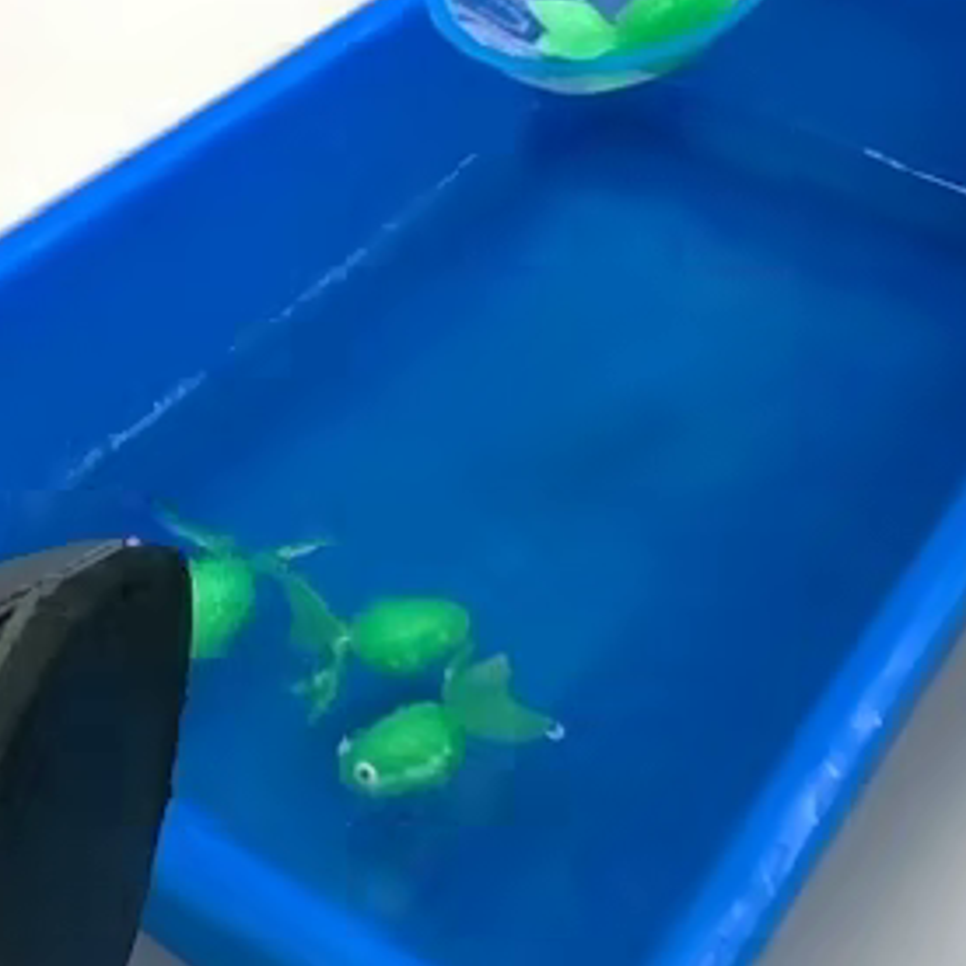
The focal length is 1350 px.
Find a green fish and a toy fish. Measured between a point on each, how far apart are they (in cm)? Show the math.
Green fish: at (411, 747), depth ≈ 22.9 cm
Toy fish: at (404, 638), depth ≈ 24.2 cm
Offset across the image ≈ 1.9 cm
Depth offset = 24.2 - 22.9 = 1.3 cm
Straight-line distance = sqrt(offset across the image^2 + depth offset^2) = sqrt(1.9^2 + 1.3^2) = 2.3 cm
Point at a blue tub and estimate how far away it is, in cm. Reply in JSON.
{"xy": [698, 376], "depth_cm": 30.6}
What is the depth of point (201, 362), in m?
0.29
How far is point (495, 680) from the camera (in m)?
0.24
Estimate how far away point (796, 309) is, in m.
0.32
